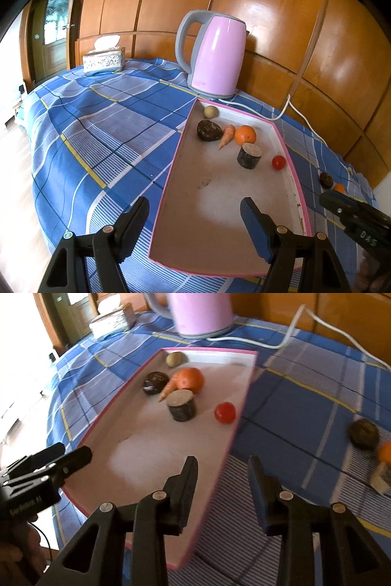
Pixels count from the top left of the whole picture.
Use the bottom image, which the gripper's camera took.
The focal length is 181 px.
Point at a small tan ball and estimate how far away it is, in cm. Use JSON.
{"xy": [175, 359], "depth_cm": 30.6}
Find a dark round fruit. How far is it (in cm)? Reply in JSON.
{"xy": [155, 383], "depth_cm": 25.6}
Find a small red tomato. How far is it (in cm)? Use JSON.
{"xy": [225, 413], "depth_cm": 20.6}
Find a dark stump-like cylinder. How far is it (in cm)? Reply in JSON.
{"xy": [181, 409], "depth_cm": 21.0}
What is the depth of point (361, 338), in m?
0.310
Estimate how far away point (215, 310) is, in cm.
34.6
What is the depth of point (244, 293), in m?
0.432
